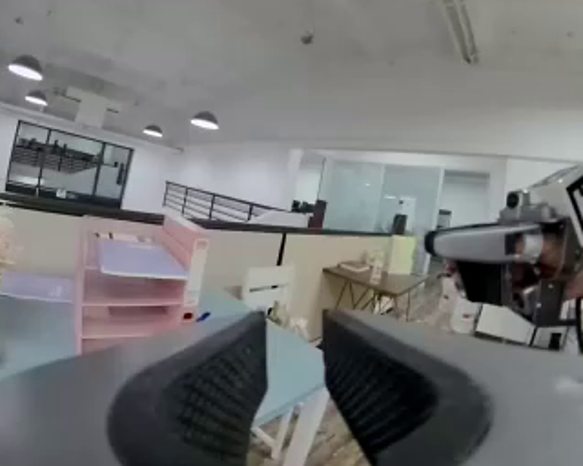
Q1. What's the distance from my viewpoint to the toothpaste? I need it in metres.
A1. Can't see any toothpaste.

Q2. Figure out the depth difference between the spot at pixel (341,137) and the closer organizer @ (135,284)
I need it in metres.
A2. 3.52 m.

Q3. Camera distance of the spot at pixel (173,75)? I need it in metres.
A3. 4.69 m.

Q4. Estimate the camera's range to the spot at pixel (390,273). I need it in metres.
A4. 2.30 m.

